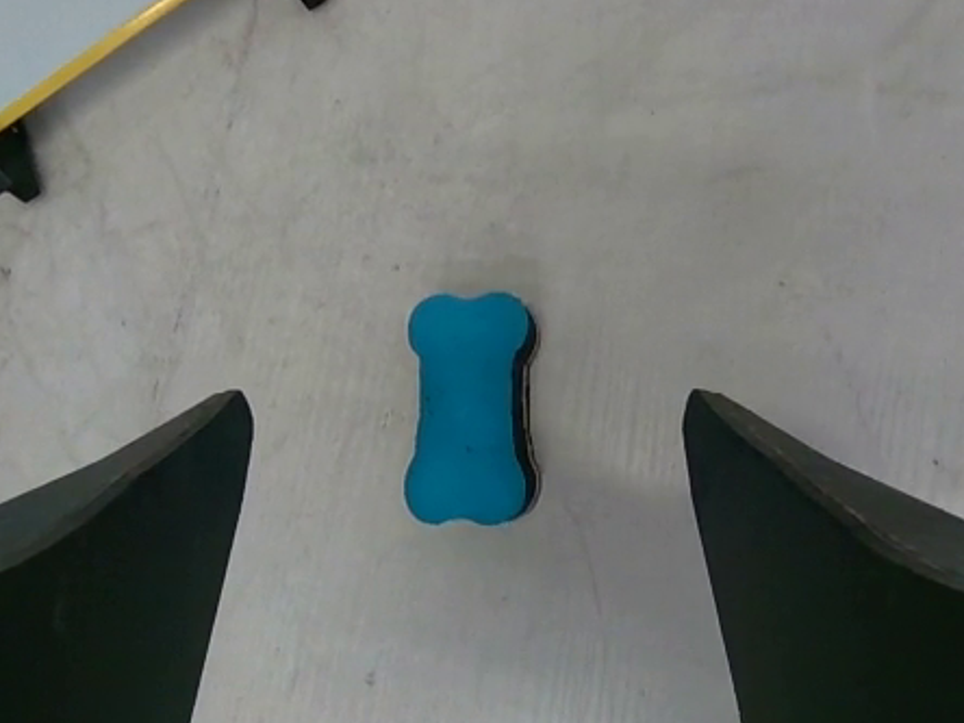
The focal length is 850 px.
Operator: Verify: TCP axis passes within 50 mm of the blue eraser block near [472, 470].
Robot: no
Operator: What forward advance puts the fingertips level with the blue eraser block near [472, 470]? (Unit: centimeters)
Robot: 4.7
